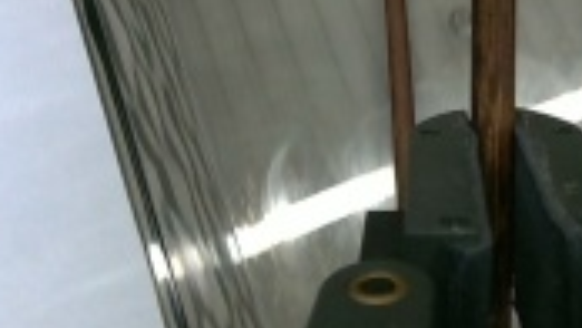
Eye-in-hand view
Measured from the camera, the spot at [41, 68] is 21.0 cm away.
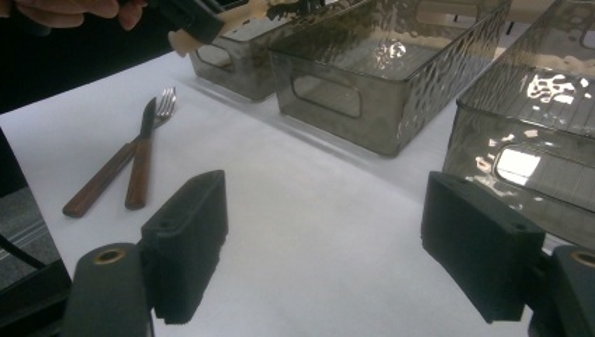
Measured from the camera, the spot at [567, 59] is 34.5 cm away.
